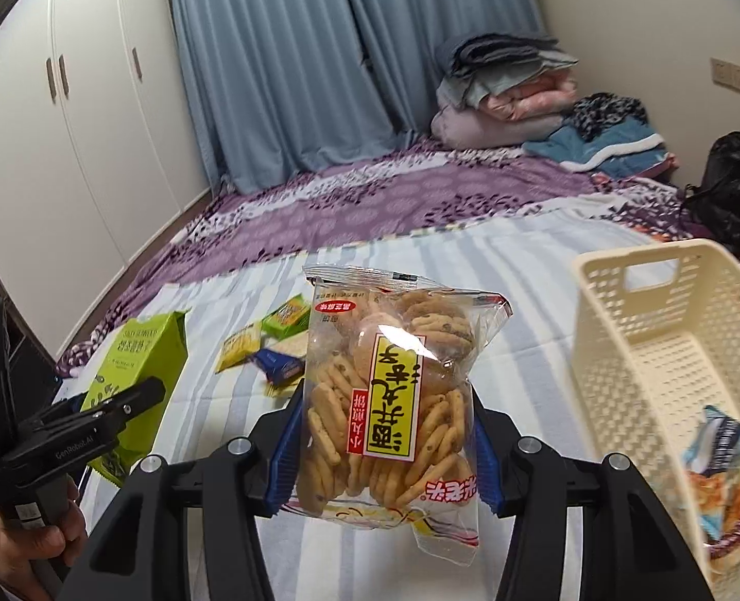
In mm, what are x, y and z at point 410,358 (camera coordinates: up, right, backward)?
(-18, 12, -96)

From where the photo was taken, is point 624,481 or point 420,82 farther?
point 420,82

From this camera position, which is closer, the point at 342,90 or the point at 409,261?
the point at 409,261

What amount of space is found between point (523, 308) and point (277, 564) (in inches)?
13.53

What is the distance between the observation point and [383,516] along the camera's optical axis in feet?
0.268

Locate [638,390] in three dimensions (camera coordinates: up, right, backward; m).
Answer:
(-0.047, 0.140, -0.116)

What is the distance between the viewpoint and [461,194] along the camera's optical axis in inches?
33.72

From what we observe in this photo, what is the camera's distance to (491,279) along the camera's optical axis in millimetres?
388

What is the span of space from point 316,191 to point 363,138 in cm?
43.3

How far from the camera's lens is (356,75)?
1.160 m

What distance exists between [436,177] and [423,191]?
0.455 ft

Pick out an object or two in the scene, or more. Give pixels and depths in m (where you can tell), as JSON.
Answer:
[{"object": "green pack", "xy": [287, 313], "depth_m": 0.395}, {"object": "blue-and-white snack pack", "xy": [725, 453]}, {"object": "yellow pack", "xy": [240, 345], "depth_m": 0.378}, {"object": "cream perforated basket", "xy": [638, 293], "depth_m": 0.202}, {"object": "blue cracker pack", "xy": [283, 364], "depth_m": 0.297}]

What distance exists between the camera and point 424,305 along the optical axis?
109mm

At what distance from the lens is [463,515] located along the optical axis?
0.278 feet

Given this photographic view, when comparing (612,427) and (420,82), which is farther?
(420,82)

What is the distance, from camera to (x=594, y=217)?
0.607 meters

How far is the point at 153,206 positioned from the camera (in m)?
1.004
